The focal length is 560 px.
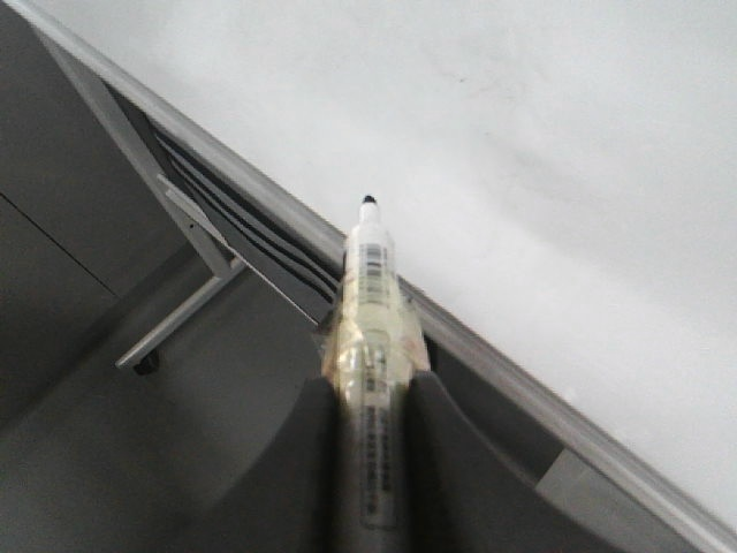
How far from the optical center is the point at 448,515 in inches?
2.70

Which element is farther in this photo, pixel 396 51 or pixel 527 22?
pixel 396 51

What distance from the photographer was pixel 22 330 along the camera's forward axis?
3.551ft

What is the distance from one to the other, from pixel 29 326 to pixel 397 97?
3.501 feet

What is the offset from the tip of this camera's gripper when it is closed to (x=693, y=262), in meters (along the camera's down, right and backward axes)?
(-0.033, 0.121, -0.100)

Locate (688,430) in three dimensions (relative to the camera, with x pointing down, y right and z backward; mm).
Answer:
(69, 132, -239)

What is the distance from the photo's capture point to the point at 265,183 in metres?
0.370

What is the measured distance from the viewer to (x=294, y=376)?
1.188 m

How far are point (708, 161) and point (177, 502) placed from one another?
1144 millimetres

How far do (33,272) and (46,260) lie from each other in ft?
0.095

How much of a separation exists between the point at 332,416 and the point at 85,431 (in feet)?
4.288

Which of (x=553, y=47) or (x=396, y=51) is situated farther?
(x=396, y=51)

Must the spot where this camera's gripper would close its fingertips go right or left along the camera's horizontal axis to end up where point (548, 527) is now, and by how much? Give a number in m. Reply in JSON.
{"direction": "right", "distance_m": 0.019}

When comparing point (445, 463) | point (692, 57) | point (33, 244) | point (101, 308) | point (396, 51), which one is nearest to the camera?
point (445, 463)

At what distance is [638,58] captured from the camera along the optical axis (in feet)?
0.683

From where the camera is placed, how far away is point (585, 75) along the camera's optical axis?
22.2 cm

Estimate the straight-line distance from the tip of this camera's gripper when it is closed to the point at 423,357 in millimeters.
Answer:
18

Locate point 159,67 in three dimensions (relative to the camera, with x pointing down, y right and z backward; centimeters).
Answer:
(-14.0, -15.2, -40.4)

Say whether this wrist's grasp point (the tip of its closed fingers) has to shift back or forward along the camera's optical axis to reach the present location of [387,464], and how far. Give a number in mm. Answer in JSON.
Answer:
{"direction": "back", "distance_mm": 22}

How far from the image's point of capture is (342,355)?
0.383 ft

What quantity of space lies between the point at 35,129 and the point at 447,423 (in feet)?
3.050

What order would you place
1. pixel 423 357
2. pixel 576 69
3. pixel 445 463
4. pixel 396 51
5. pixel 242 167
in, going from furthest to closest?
pixel 242 167
pixel 396 51
pixel 576 69
pixel 423 357
pixel 445 463

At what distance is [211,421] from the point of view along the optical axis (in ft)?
3.845

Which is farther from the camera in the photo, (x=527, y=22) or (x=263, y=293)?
(x=263, y=293)

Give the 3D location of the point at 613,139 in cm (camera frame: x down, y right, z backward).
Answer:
(-4.9, 9.4, -22.2)

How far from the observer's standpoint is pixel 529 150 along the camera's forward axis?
247mm

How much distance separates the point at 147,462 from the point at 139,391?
0.156 metres
